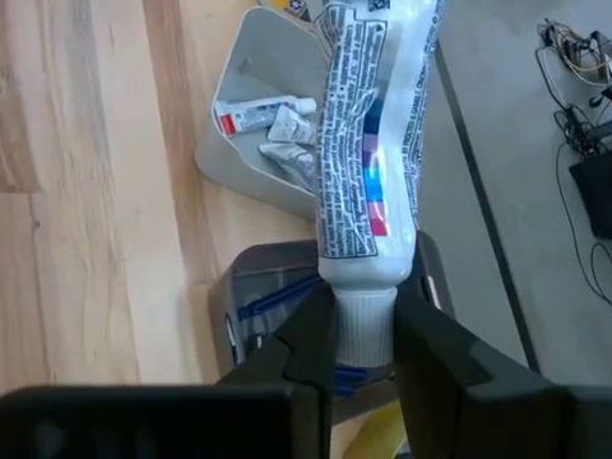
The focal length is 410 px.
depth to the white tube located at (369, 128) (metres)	0.10
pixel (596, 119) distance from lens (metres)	2.82
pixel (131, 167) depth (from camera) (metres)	0.35
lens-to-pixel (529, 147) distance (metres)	2.35
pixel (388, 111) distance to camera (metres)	0.10
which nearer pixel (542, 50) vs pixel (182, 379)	pixel (182, 379)
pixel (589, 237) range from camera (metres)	2.38
